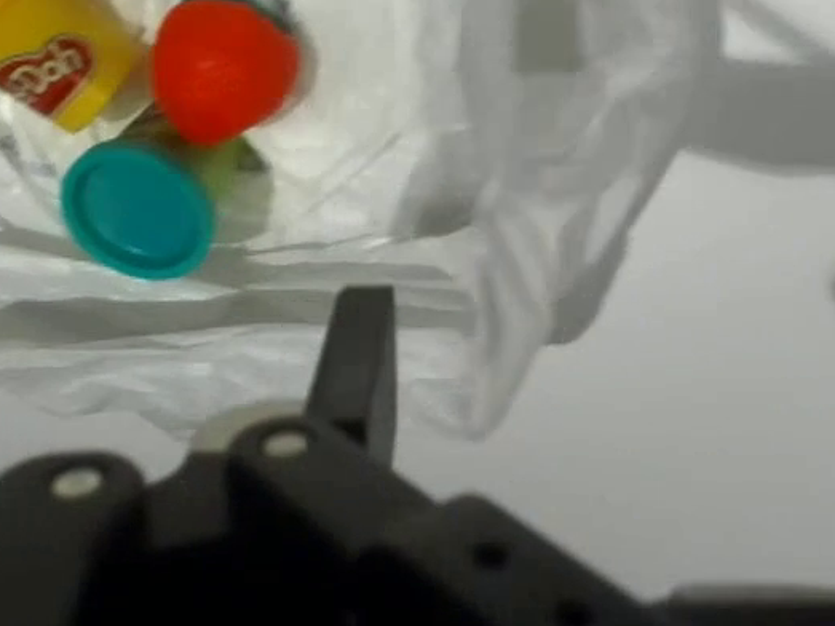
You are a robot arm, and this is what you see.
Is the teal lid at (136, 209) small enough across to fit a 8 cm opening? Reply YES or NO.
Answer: YES
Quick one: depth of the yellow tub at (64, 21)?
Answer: Roughly 0.371 m.
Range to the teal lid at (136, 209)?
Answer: Close to 0.378 m.
